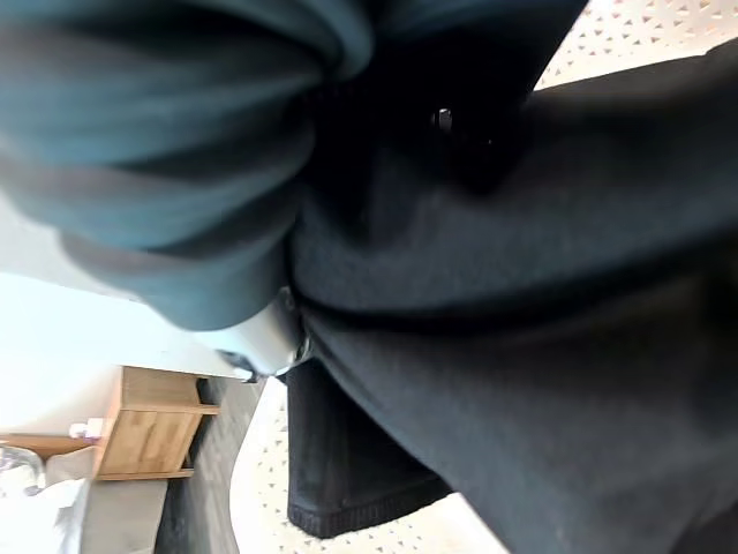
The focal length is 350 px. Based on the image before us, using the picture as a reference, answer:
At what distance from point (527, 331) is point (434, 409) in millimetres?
30

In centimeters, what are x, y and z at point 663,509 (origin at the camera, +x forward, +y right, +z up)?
(7.4, 6.6, -4.7)

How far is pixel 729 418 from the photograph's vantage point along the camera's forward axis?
0.07 m

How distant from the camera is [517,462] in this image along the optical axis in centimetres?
7.8

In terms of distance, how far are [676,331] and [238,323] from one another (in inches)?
4.10

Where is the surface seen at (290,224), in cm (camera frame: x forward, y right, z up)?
(6.8, -1.4, 1.3)

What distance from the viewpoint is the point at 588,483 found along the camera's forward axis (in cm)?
7.4

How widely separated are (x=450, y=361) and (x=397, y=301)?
1.8cm

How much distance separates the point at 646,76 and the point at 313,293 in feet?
0.34

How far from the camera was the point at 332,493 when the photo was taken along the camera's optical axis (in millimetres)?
95

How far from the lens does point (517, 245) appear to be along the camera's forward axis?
0.291ft

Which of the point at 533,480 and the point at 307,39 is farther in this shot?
the point at 533,480

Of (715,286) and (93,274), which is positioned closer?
(93,274)

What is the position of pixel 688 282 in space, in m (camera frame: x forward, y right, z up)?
(0.086, 0.082, 0.002)

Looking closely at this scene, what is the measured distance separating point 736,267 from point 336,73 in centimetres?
10.2

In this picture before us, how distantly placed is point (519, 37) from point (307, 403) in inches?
4.02

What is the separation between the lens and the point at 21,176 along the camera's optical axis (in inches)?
1.91

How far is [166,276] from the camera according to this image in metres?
0.06

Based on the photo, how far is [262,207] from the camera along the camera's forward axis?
6.2 centimetres

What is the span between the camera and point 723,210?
85mm

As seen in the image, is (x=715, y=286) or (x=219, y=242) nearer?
(x=219, y=242)
